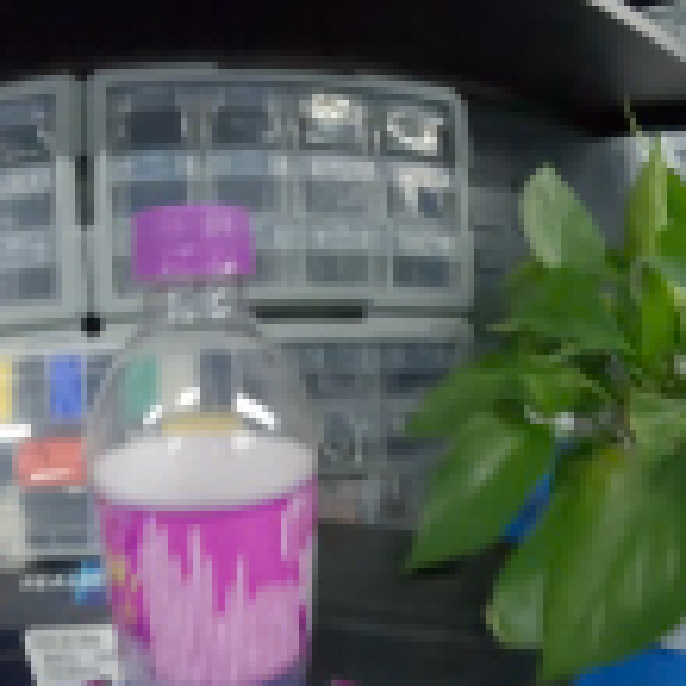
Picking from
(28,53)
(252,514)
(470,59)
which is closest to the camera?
(252,514)

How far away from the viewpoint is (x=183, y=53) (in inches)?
18.58

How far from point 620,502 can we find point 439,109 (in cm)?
31.8

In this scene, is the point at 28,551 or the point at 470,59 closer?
the point at 28,551

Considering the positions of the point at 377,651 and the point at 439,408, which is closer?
the point at 377,651

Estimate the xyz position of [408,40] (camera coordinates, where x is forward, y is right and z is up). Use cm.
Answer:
(44.9, 7.8, 28.7)

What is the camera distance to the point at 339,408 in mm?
405

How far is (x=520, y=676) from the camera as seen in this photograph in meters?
0.239

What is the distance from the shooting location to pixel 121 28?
379 millimetres

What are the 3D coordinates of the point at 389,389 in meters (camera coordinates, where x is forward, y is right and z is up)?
(0.415, 0.036, -0.034)

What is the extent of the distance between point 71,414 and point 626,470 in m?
0.298

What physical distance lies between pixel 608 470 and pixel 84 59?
0.531 m

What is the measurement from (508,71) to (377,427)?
1.320ft

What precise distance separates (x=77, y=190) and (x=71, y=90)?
0.248 feet

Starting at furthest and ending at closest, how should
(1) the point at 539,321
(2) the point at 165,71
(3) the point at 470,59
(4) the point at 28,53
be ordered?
(3) the point at 470,59 > (4) the point at 28,53 > (2) the point at 165,71 > (1) the point at 539,321

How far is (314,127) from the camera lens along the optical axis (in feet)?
1.219

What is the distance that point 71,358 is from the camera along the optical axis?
30.4 centimetres

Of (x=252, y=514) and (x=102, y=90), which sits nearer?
(x=252, y=514)

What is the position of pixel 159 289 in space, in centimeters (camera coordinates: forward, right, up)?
(12.0, -4.1, 1.3)

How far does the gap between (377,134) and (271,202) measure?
0.098 meters

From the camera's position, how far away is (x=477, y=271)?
0.604 m

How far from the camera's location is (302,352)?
38.9 centimetres

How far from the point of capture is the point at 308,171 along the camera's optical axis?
375 millimetres
